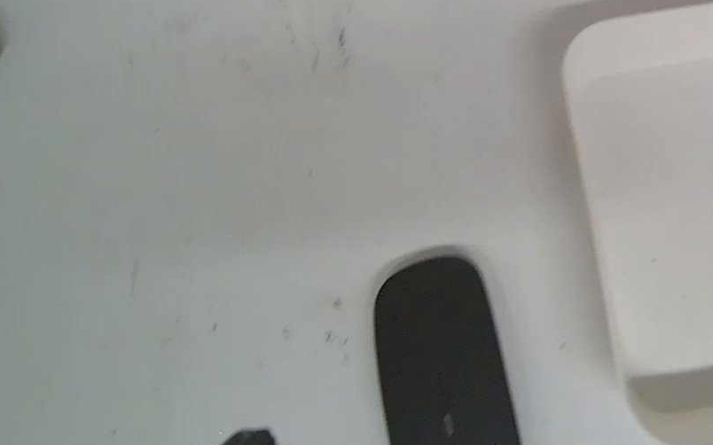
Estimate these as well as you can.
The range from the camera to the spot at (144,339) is 357mm.
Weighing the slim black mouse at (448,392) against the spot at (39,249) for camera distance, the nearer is the slim black mouse at (448,392).
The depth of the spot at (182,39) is 391mm.
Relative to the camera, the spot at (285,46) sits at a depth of 369mm.
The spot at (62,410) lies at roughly 362mm from the camera.
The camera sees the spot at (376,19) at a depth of 355mm.
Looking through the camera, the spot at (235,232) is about 353mm away.
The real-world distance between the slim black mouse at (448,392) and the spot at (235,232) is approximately 138mm.
